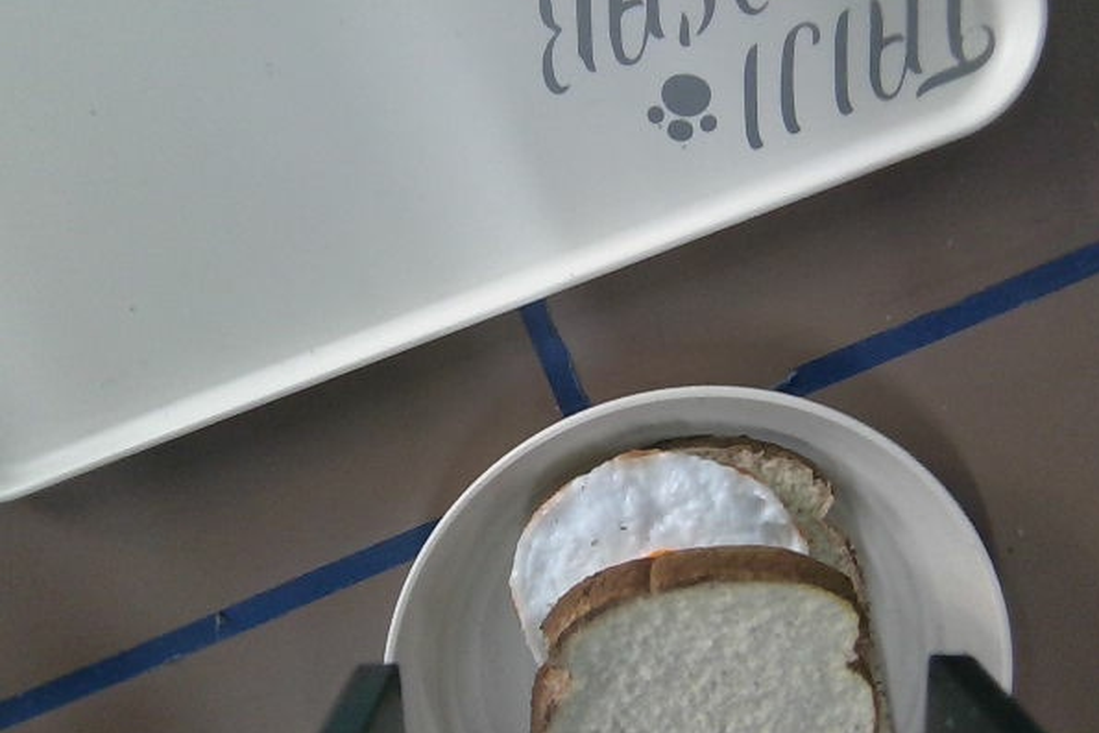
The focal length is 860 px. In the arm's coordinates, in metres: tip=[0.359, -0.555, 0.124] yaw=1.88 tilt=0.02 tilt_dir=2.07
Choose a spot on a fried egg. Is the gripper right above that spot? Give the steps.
Fried egg: pixel (627, 516)
Spot straight below the gripper: (628, 523)
Gap right in the picture ~ 0.000 m
Gap up in the picture ~ 0.002 m
Picture right, in the arm's axes = (cos(yaw), sin(yaw)) = (cos(1.88), sin(1.88)) = (-0.304, 0.953)
Picture up, in the arm's axes = (-sin(yaw), cos(yaw)) = (-0.953, -0.304)
Move = gap right * picture right + gap up * picture up = 0.000 * (-0.304, 0.953) + 0.002 * (-0.953, -0.304) = (-0.002, -0.001) m
New position = tip + move = (0.359, -0.555) + (-0.002, -0.001) = (0.357, -0.556) m
Distance to move = sqrt((-0.002)**2 + (-0.001)**2) = 0.002 m
Lined up (within 0.02 m)? 0.002 < 0.02, so yes
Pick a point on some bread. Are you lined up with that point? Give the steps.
Bread: pixel (712, 691)
Spot straight below the gripper: (628, 523)
Gap right in the picture ~ 0.022 m
Gap up in the picture ~ -0.045 m
Picture right, in the arm's axes = (cos(yaw), sin(yaw)) = (cos(1.88), sin(1.88)) = (-0.304, 0.953)
Picture up, in the arm's axes = (-sin(yaw), cos(yaw)) = (-0.953, -0.304)
Move = gap right * picture right + gap up * picture up = 0.022 * (-0.304, 0.953) + (-0.045) * (-0.953, -0.304) = (0.036, 0.035) m
New position = tip + move = (0.359, -0.555) + (0.036, 0.035) = (0.395, -0.520) m
Distance to move = sqrt(0.036**2 + 0.035**2) = 0.050 m
Lined up (within 0.02 m)? 0.050 >= 0.02, so no
